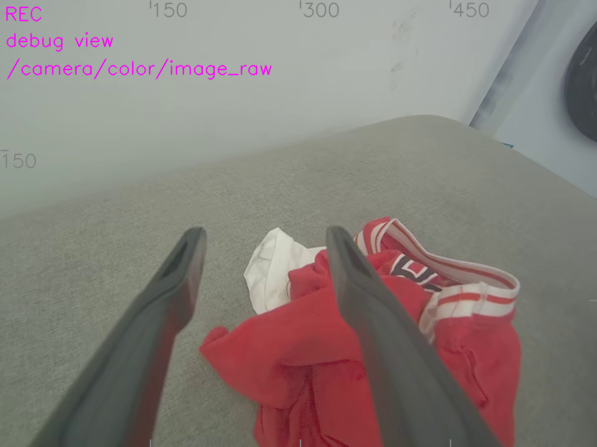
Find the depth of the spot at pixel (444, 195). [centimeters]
around 40 cm
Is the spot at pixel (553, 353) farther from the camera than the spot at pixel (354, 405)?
yep
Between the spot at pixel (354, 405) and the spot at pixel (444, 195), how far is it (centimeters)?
around 31 cm
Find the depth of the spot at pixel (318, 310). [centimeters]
around 17 cm
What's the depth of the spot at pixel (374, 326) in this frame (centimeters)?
around 7 cm
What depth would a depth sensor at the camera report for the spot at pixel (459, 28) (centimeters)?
around 75 cm
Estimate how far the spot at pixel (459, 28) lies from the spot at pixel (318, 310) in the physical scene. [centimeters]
around 88 cm
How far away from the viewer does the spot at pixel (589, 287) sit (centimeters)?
around 33 cm
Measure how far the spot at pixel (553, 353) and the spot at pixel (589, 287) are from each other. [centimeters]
around 12 cm
